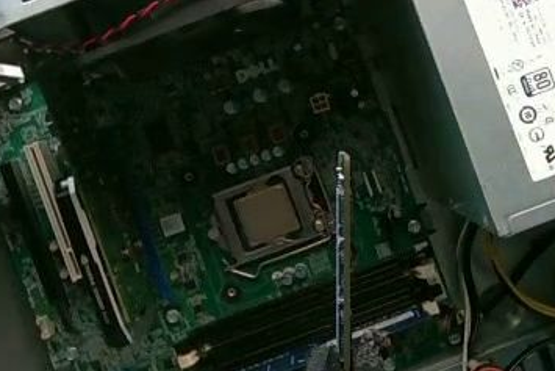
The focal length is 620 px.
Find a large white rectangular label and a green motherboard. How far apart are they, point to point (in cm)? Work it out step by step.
Large white rectangular label: pixel (538, 43), depth ≈ 23.7 cm
Green motherboard: pixel (185, 160), depth ≈ 37.8 cm
Difference in the image plane ≈ 17.0 cm
Depth difference = 37.8 − 23.7 = 14.1 cm
Distance = √(difference in the image plane² + depth difference²) = √(17.0² + 14.1²) = 22.1 cm
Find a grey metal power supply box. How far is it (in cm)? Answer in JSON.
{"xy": [543, 110], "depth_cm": 23.7}
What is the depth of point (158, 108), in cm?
37.9
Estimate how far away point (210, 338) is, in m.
0.373
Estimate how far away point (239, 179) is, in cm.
37.6
